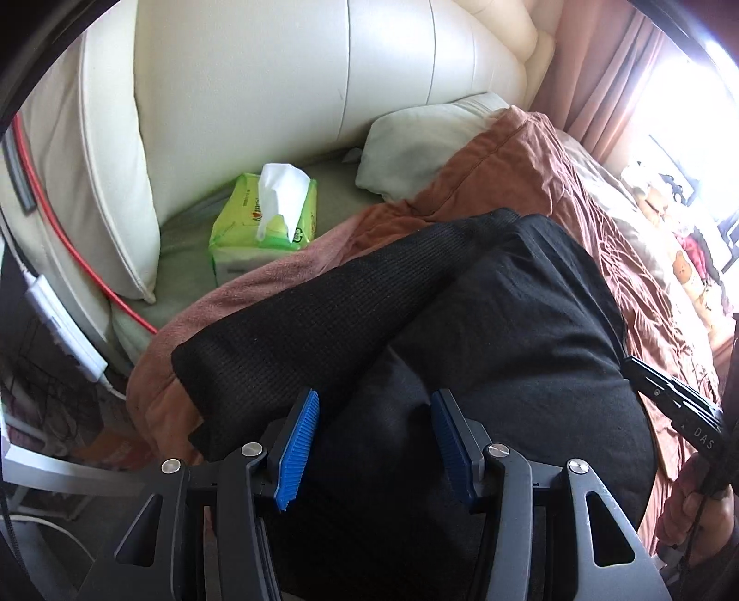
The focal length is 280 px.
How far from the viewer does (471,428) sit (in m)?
0.083

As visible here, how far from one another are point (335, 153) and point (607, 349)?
0.404 metres

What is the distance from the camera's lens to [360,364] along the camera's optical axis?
0.387 ft

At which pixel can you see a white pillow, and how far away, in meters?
[415, 148], 0.316 meters

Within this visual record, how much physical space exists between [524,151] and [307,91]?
278mm

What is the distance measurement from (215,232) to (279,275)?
7.9 cm

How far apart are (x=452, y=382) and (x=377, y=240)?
23.7 centimetres

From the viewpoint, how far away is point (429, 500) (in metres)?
0.078

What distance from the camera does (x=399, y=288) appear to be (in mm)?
144

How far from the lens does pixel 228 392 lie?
0.098 metres

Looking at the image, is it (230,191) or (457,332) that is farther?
(230,191)

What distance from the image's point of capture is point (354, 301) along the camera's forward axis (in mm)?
135

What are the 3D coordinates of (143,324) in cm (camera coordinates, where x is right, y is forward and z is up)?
(-15.8, 15.0, -0.3)

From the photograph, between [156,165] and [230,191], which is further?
[230,191]

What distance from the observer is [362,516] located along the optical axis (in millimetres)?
75

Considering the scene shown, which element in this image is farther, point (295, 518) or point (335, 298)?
point (335, 298)

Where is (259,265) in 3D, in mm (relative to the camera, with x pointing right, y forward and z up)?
(-91, 217, 44)

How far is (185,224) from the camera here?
255 millimetres

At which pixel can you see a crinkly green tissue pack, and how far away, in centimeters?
[263,227], 19.7 centimeters
